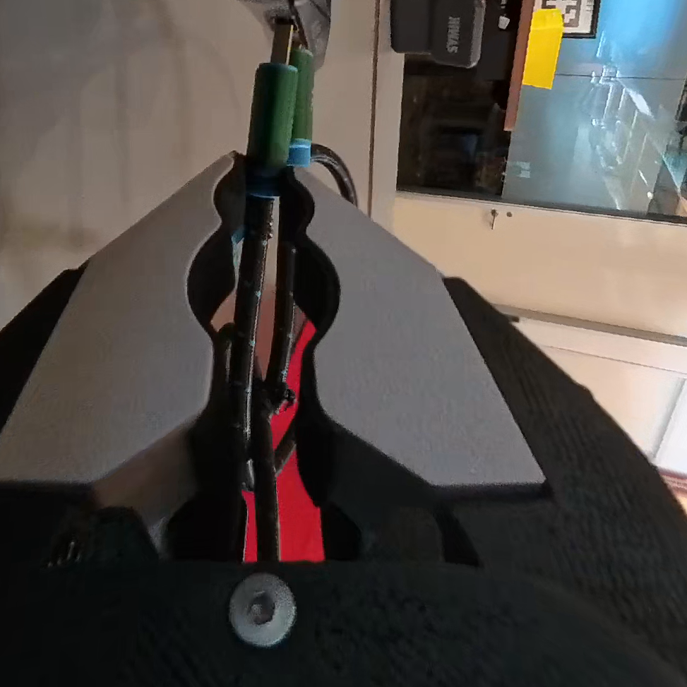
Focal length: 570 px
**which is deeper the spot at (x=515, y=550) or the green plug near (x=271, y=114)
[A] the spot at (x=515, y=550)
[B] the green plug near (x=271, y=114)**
[B] the green plug near (x=271, y=114)

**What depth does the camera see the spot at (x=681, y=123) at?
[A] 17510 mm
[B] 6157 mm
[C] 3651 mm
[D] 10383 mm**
[C] 3651 mm

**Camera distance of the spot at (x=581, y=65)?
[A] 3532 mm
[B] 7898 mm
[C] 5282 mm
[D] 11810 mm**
[A] 3532 mm

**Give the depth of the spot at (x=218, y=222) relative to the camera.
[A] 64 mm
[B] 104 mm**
[B] 104 mm

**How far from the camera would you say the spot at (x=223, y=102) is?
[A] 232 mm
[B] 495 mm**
[A] 232 mm

